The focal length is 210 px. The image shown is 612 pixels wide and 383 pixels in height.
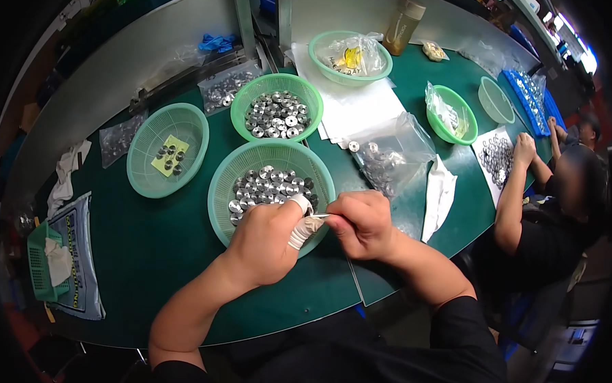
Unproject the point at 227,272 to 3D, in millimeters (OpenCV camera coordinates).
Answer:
(-87, 90, 210)

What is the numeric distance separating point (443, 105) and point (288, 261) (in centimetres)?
47.6

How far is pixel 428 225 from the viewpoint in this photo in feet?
1.20

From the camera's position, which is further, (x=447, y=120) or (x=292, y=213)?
(x=447, y=120)

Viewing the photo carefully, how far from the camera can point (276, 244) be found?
7.98 inches

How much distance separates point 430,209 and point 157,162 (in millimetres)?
579

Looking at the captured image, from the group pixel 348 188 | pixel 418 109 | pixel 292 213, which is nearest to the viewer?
pixel 292 213

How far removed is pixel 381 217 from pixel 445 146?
0.38m

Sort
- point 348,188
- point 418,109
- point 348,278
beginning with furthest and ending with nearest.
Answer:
point 418,109
point 348,188
point 348,278

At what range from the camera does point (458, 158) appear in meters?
0.41

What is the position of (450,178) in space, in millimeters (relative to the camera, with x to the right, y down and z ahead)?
(322, -30, 385)

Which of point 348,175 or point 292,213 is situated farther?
point 348,175

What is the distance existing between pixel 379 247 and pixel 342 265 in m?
0.12

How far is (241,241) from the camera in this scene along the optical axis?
0.21 meters

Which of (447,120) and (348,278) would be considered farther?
(447,120)

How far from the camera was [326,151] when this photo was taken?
15.42 inches

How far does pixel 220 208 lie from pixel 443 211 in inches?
17.04

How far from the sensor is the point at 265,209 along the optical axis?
21.4cm

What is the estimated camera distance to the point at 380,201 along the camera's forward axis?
0.24 m

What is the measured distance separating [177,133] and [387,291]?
53.2 centimetres

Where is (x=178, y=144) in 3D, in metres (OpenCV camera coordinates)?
(-0.265, -0.098, 0.370)

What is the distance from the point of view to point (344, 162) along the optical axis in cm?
39.0

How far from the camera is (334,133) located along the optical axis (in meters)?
0.40
